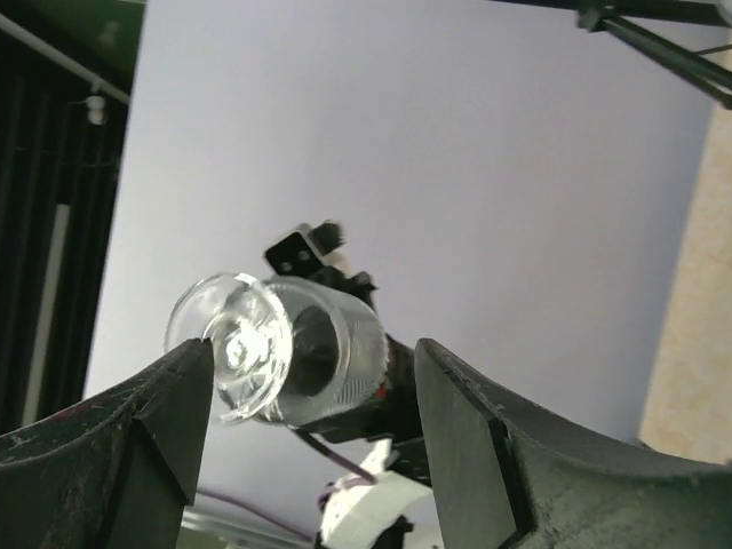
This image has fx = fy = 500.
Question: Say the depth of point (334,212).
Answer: 84.2 centimetres

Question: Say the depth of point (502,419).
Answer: 8.8 centimetres

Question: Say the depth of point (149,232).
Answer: 86.4 centimetres

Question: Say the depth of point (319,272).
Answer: 35.8 centimetres

